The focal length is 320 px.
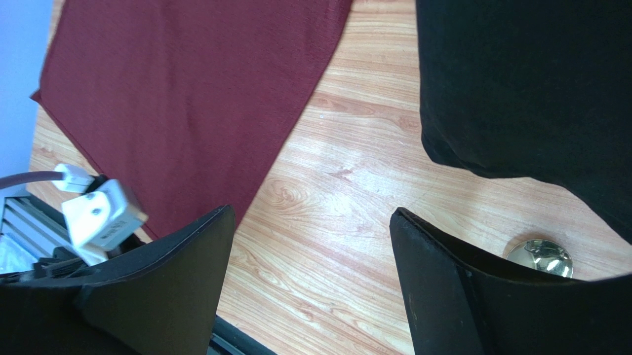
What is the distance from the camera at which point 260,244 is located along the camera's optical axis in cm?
34.4

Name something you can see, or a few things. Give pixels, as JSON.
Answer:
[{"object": "black fabric", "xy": [520, 81]}]

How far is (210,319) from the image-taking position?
0.383 feet

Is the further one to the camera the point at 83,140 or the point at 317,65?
the point at 83,140

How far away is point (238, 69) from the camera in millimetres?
355

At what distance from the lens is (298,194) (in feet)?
1.057

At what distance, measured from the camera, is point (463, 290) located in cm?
7.6

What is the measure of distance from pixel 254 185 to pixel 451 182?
19.7 centimetres

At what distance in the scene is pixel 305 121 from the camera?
1.044 feet

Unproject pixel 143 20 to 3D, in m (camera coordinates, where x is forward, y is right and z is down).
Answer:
(0.430, -0.229, -0.213)

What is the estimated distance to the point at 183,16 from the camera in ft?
1.297

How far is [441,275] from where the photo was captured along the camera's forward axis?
0.088 metres

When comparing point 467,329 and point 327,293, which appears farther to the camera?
point 327,293

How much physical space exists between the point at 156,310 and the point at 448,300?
75mm

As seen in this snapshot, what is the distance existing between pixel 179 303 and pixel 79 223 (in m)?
0.197

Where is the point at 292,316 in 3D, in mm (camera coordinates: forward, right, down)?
(326, -20, 144)

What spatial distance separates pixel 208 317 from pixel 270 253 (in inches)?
8.88

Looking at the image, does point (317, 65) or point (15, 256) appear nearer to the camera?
point (317, 65)
